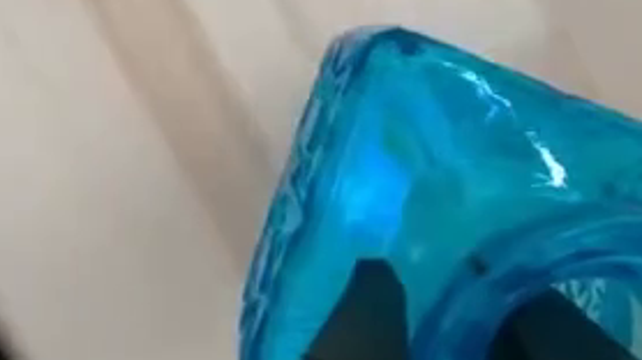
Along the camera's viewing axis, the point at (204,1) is 0.221 meters out.
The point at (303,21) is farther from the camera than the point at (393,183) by 0.110 meters.
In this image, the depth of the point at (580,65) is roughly 0.223 meters.
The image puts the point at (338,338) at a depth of 0.081 meters.
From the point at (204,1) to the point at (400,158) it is 0.127 meters.
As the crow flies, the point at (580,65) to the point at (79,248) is 0.159 meters.
